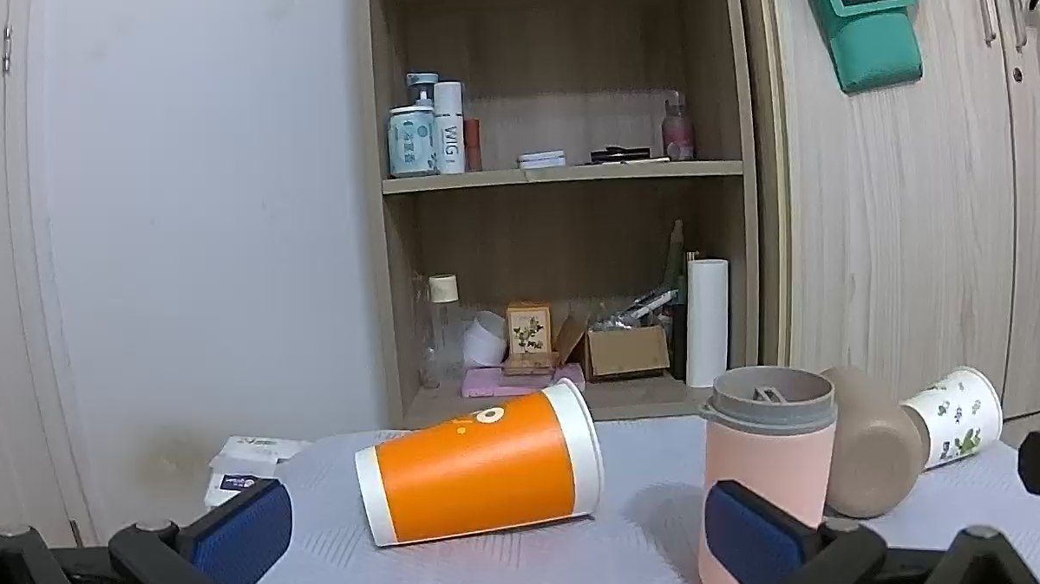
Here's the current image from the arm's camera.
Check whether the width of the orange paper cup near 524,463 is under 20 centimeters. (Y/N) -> Y
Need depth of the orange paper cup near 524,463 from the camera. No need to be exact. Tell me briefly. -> Roughly 36 centimeters.
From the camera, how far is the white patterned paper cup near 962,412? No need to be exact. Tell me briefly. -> 38 centimeters from the camera.
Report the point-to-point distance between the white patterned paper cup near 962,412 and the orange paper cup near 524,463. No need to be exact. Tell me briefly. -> Approximately 32 centimeters.
